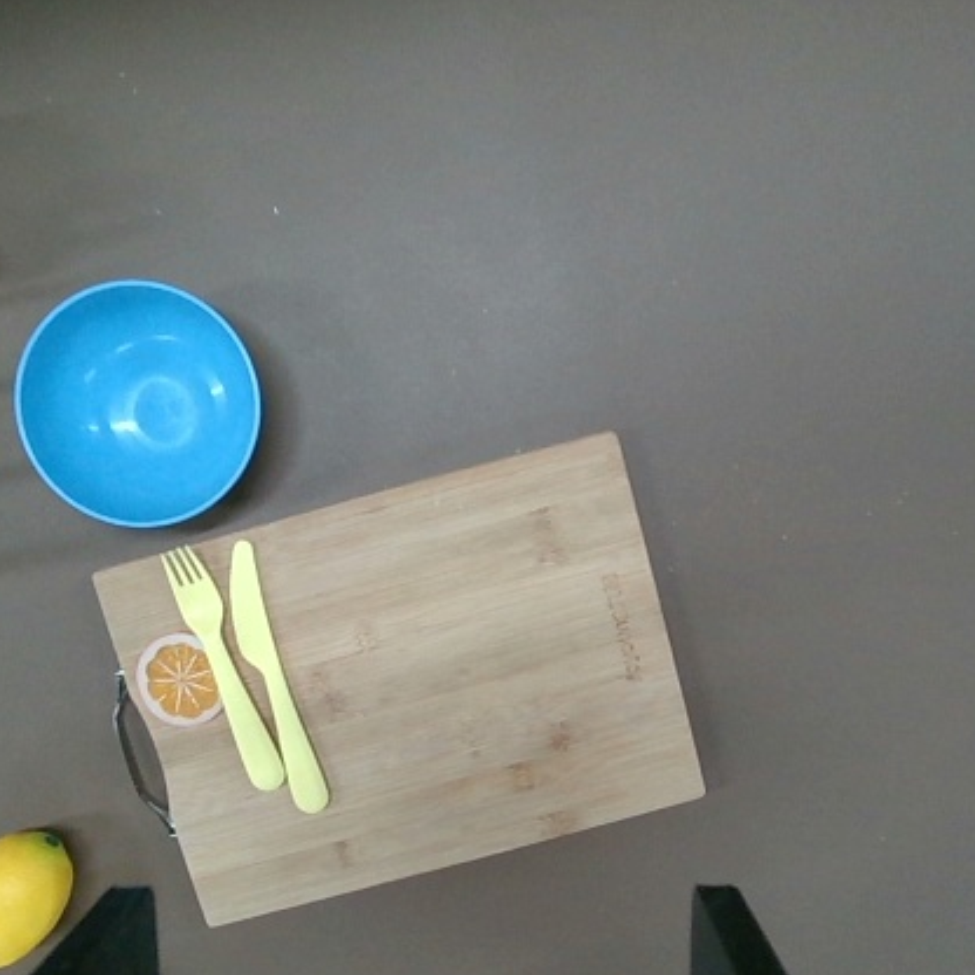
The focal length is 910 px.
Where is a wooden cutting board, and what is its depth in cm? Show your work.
Pixel: (432, 671)
Opposite edges: (159, 749), (661, 612)
Size in pixels = √((661 − 159)² + (749 − 612)²) = 520 px
True size ≈ 32.1 cm
Distance = focal length × true size / size in pixels = 910 × 32.1 / 520 = 56.2 cm
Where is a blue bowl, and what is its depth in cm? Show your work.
Pixel: (141, 406)
Opposite edges: (137, 280), (137, 528)
Size in pixels = 528 − 280 = 248 px
True size ≈ 13.7 cm
Distance = focal length × true size / size in pixels = 910 × 13.7 / 248 = 50.3 cm
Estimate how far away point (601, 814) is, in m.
0.572
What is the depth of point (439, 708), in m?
0.564
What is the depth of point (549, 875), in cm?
58.8
